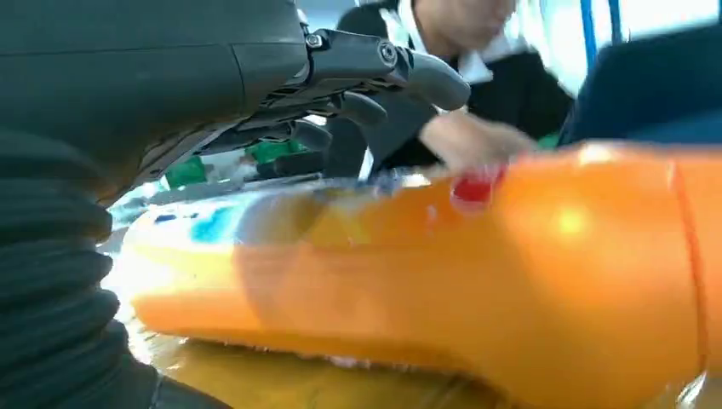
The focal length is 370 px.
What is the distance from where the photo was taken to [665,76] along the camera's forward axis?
271mm

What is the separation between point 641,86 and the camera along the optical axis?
273mm

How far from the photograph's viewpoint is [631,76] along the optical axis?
263 mm
